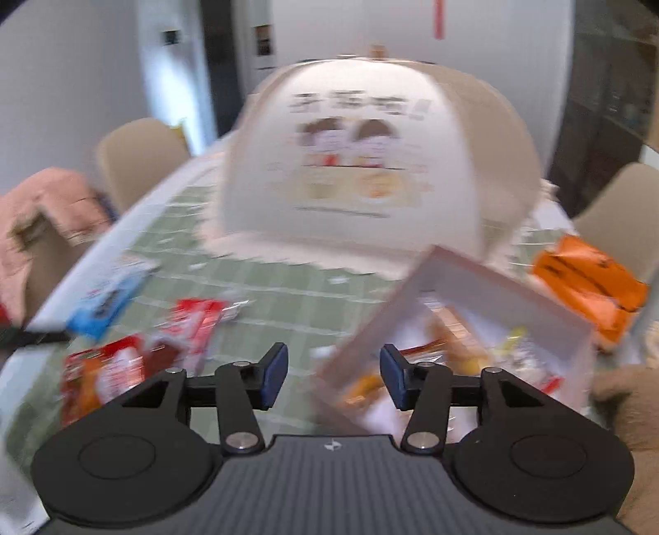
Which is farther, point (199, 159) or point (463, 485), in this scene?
point (199, 159)

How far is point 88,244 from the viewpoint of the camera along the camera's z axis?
745 millimetres

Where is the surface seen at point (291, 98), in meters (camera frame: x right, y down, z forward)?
(-0.057, -0.248, 0.367)

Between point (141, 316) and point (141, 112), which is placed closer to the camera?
point (141, 316)

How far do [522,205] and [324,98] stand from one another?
37.5 cm

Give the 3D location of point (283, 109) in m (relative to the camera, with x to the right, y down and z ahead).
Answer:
(-0.067, -0.230, 0.370)

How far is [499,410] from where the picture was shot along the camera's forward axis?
0.201 feet

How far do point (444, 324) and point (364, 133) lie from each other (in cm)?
24.9

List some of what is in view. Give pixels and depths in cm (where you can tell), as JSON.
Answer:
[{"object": "red packet", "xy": [198, 325], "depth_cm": 29.5}, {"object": "orange-red packet", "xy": [103, 371], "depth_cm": 24.3}, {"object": "orange packet", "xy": [589, 284], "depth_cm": 26.2}, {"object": "green checked tablecloth", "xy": [288, 301], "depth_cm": 33.8}, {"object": "large white mesh food cover", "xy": [371, 165]}, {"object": "pink cloth", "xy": [45, 206]}]

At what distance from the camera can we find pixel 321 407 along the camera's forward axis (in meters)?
0.207

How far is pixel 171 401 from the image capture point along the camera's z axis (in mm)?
67

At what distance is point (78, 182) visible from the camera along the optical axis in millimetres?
716

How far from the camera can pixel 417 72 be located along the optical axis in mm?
357

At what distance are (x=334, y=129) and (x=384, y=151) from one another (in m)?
0.071

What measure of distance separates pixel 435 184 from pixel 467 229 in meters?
0.066

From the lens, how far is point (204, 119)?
2648 mm

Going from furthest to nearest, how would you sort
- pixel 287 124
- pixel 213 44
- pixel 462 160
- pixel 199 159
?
pixel 213 44 → pixel 199 159 → pixel 287 124 → pixel 462 160

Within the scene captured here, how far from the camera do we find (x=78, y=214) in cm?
70.2
